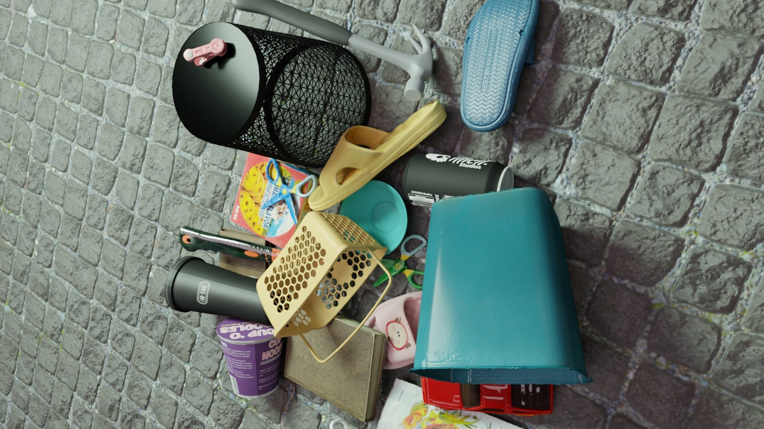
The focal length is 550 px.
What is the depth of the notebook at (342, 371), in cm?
92.1
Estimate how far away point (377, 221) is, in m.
0.858
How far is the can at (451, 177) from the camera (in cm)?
79.6
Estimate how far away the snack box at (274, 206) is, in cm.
98.4
